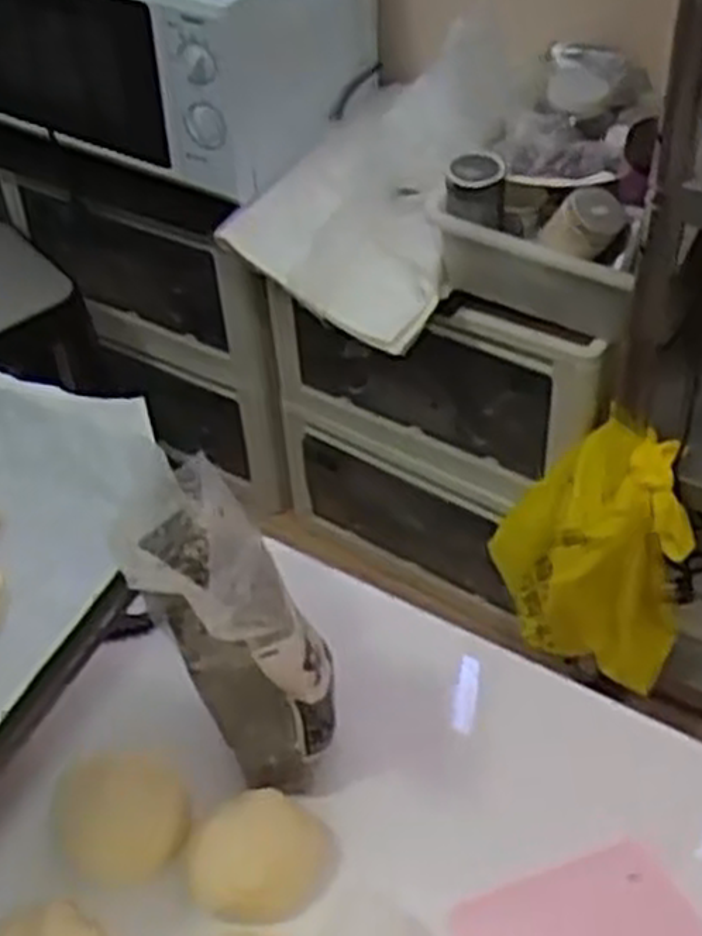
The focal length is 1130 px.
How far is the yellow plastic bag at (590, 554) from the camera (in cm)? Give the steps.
Edge pixels: (653, 430), (553, 656)
Physical span ≈ 28.8 cm
Span in the image = √((653 - 553)² + (656 - 430)²) = 247 px
Depth = focal length · physical span / span in the image = 1130 · 28.8 / 247 = 131.8 cm
